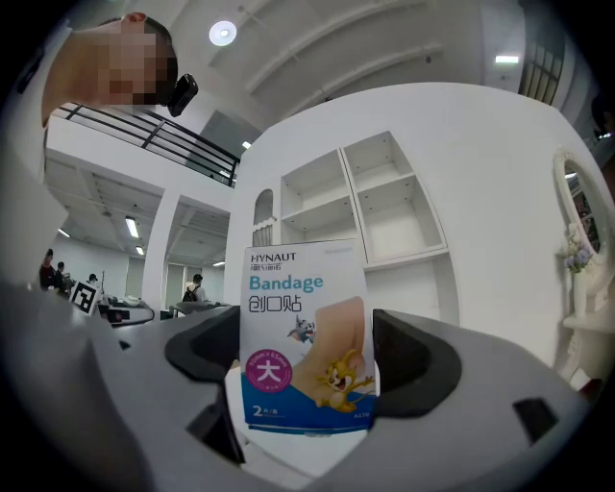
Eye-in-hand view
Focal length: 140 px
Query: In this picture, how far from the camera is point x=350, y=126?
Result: about 1.009 m
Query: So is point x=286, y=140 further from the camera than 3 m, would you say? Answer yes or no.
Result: no
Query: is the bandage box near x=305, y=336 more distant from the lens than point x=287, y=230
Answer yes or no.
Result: no
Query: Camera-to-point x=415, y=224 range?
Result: about 0.631 m
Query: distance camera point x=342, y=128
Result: about 1.054 m
